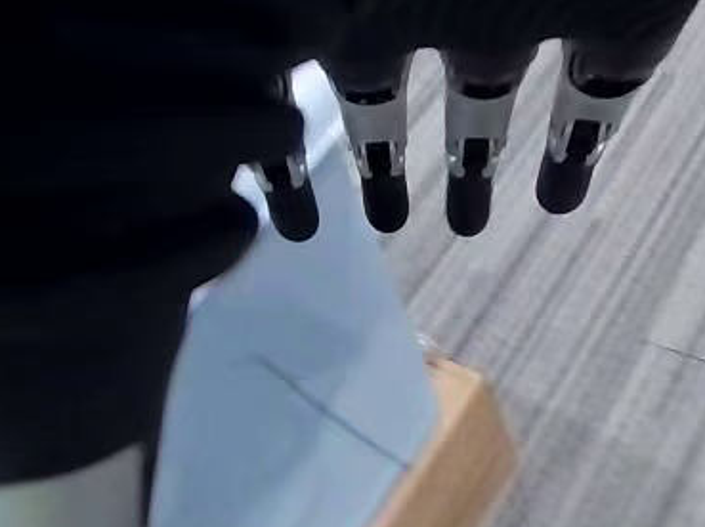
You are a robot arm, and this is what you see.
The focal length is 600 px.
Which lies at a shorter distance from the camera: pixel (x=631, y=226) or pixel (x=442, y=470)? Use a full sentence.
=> Pixel (x=631, y=226) and pixel (x=442, y=470) differ in depth, and the closer of them is pixel (x=442, y=470).
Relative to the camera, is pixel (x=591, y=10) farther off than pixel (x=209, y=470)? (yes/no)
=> No
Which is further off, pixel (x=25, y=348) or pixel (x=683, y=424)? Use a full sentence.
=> Between pixel (x=25, y=348) and pixel (x=683, y=424), the greater distance from the camera belongs to pixel (x=683, y=424).
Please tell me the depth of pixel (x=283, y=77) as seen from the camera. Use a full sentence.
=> The range from the camera to pixel (x=283, y=77) is 78 mm.
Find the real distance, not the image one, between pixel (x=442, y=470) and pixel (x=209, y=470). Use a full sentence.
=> The distance from pixel (x=442, y=470) to pixel (x=209, y=470) is 258 mm.
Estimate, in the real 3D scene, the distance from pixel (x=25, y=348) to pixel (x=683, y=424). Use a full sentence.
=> The distance of pixel (x=25, y=348) from pixel (x=683, y=424) is about 661 mm.
